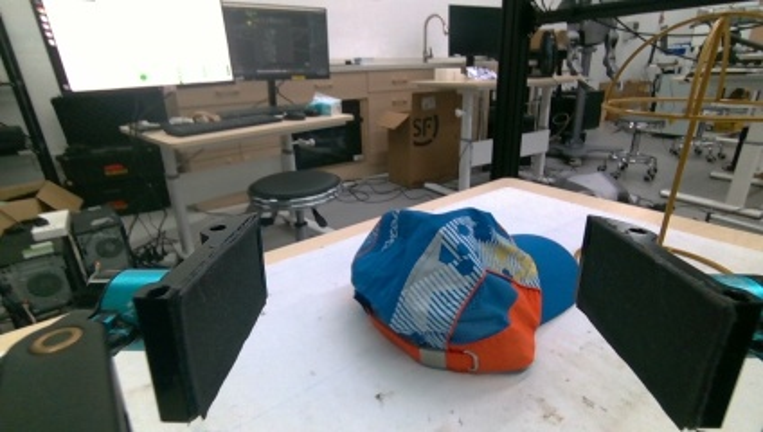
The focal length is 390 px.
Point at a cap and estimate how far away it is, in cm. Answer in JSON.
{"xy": [461, 283], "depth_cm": 28.1}
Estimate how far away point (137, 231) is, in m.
2.268
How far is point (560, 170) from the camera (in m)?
3.138
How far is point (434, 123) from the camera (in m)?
2.698
